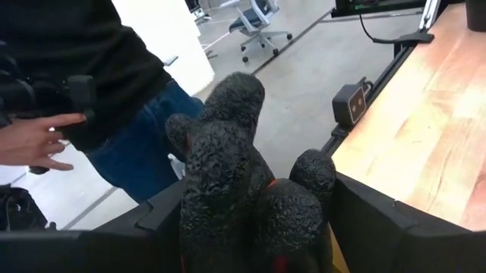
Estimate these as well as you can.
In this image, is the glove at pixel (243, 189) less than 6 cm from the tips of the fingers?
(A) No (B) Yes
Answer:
(B) Yes
